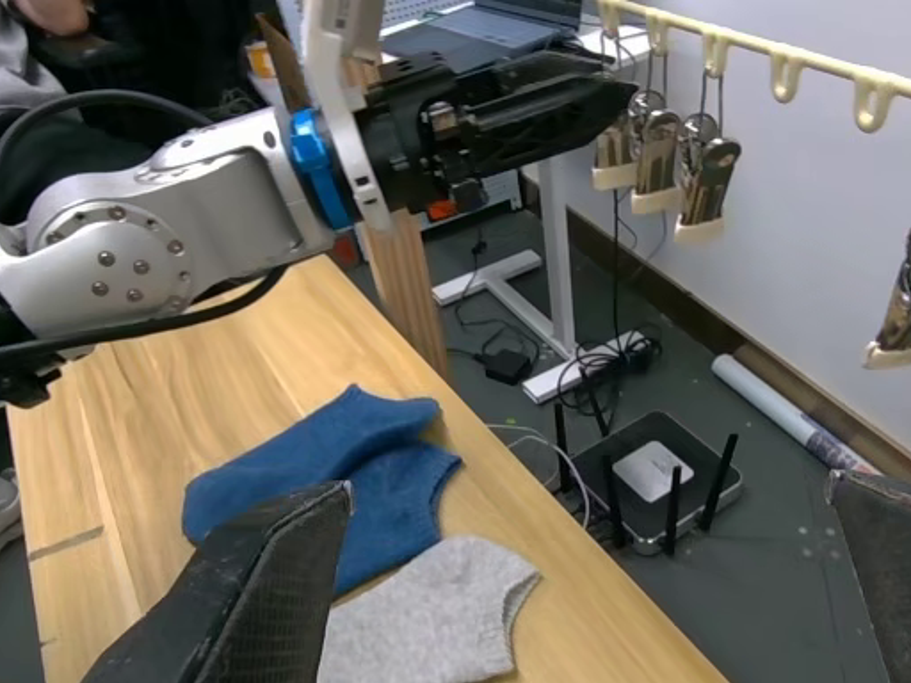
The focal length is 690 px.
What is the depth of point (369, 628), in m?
0.377
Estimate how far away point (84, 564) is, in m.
0.438
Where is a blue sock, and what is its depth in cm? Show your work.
Pixel: (315, 452)
Endpoints: (183, 522), (404, 400)
Apparent span = √((404 − 183)² + (522 − 400)²) = 252 px
Real span ≈ 16.5 cm
Depth = focal length × real span / apparent span = 690 × 16.5 / 252 = 45.2 cm
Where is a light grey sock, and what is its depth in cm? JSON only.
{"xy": [427, 632], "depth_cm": 36.9}
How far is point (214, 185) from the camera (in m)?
0.267
